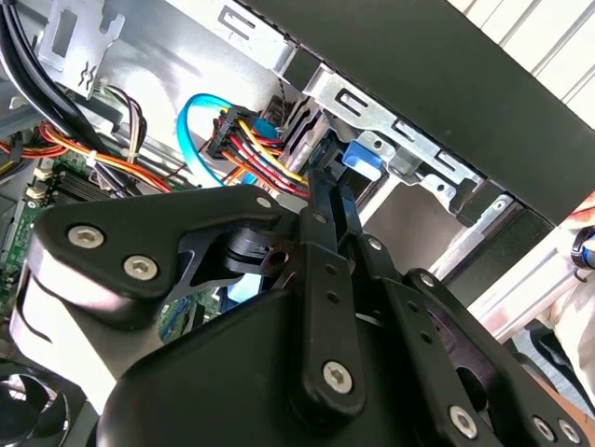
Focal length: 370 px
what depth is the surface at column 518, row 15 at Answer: Depth: 27.6 cm.
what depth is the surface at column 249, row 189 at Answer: Depth: 11.4 cm.
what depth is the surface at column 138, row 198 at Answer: Depth: 8.7 cm.
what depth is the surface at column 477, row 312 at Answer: Depth: 41.7 cm.
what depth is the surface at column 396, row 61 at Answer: Depth: 12.3 cm.
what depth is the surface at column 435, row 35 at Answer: Depth: 11.9 cm.
